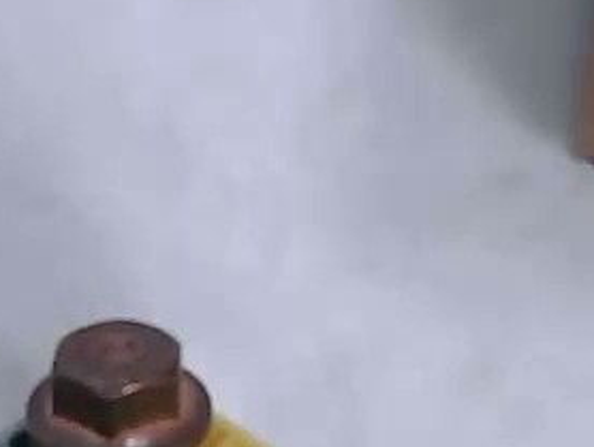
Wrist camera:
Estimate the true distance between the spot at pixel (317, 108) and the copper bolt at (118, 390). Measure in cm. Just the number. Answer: 6.9
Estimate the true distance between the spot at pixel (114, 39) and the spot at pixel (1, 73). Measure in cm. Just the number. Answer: 1.9
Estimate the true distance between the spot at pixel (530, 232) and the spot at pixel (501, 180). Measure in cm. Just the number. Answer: 1.0
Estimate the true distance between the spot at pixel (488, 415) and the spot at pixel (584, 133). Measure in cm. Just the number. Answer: 4.9
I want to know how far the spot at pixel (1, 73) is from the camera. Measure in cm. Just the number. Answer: 15.1
